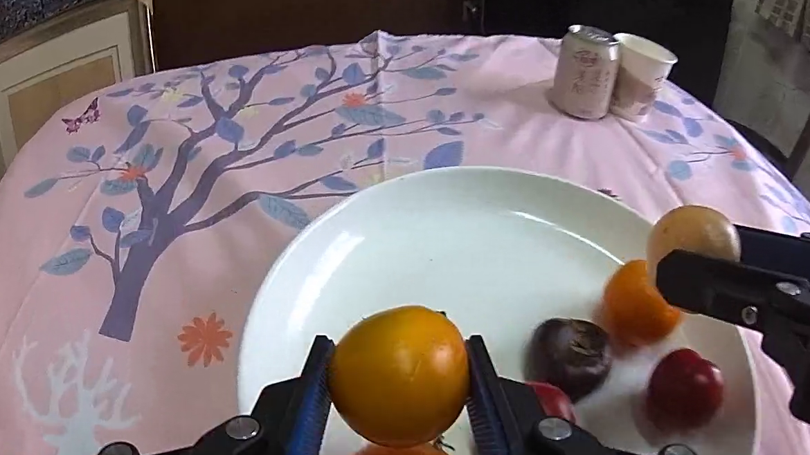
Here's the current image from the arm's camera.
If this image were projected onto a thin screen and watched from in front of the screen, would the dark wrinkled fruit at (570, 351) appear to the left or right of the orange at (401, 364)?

right

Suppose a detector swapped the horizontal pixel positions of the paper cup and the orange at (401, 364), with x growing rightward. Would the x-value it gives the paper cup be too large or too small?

too small

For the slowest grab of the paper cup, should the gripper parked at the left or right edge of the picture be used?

left

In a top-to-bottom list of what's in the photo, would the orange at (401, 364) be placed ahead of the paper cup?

no

